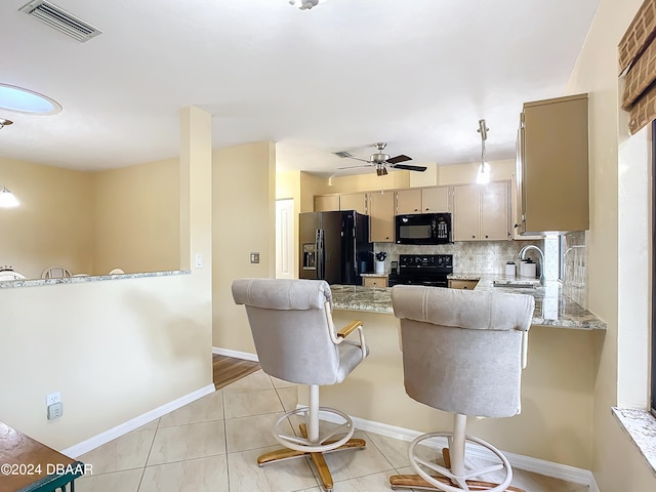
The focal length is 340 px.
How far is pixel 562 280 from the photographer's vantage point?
2877 mm

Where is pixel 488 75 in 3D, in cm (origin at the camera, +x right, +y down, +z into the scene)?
(113, -121, 238)

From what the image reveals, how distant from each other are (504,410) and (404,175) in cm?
429

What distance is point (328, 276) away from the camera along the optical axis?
4.66 meters

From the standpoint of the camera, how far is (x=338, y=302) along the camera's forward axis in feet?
6.50

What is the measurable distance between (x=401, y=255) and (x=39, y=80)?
449 centimetres

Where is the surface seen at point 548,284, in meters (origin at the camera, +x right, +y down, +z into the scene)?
(2.14, 0.37, 3.27)

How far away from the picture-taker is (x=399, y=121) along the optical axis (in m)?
3.25

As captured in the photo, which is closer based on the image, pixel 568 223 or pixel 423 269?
pixel 568 223

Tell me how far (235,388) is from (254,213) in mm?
1826

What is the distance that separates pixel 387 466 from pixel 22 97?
383 cm

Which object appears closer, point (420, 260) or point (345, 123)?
point (345, 123)

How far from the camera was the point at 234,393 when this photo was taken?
2.93 m

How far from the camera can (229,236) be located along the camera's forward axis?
4016 mm

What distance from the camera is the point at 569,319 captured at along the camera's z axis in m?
1.55

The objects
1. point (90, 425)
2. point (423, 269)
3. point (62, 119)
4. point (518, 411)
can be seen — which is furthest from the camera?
point (423, 269)

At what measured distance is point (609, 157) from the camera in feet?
4.75

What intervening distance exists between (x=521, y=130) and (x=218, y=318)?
3.56 meters

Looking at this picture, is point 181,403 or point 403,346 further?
point 181,403

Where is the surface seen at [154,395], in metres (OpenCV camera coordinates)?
(-1.29, 1.11, 2.50)

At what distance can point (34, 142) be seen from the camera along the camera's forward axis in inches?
150

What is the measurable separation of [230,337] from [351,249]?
196cm

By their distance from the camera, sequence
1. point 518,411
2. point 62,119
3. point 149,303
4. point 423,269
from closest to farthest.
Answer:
point 518,411 < point 149,303 < point 62,119 < point 423,269
